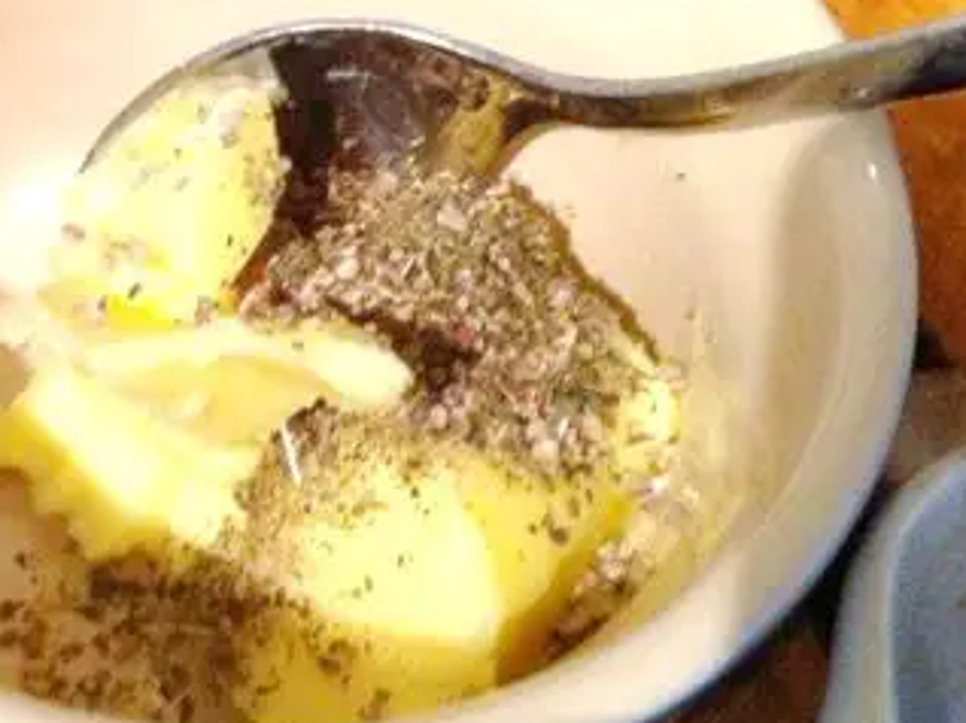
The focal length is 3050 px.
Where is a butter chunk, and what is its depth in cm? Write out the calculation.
Pixel: (420, 584)
Edges: (244, 685), (621, 487)
Size in the image = √((621 − 244)² + (685 − 487)²) = 426 px
Real size ≈ 3.8 cm
Distance = focal length × real size ÷ size in the image = 3050 × 3.8 ÷ 426 = 27.2 cm
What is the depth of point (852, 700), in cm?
23.2
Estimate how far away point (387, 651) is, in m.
0.269
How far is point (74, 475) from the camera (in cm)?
28.6
